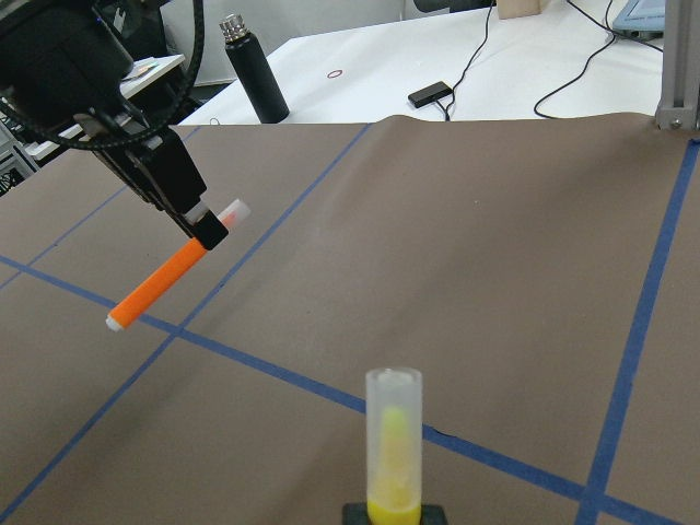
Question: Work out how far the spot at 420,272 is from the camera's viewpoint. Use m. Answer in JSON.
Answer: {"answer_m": 0.462}

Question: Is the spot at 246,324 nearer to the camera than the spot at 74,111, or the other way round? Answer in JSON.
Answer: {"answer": "spot at 74,111"}

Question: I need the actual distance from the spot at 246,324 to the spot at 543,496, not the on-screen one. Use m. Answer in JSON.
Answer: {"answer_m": 0.303}

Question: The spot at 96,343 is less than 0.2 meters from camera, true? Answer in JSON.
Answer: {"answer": false}

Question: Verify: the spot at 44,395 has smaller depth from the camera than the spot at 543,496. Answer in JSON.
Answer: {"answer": false}

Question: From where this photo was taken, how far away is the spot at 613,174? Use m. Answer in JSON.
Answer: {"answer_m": 0.468}

